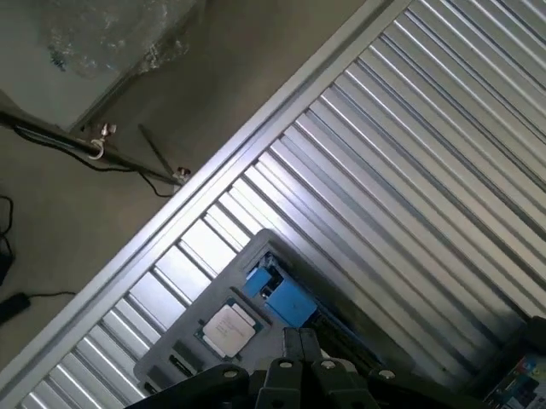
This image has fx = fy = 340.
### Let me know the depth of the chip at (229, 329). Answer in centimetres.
It's 33.0 centimetres away.

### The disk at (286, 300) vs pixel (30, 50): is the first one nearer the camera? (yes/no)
yes

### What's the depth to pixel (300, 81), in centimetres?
Roughly 36.8 centimetres.

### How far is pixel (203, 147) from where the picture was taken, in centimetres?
Its depth is about 121.5 centimetres.

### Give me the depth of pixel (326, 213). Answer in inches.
Somewhere near 14.2 inches.

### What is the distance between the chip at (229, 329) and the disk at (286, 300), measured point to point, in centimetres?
Around 15.8 centimetres.

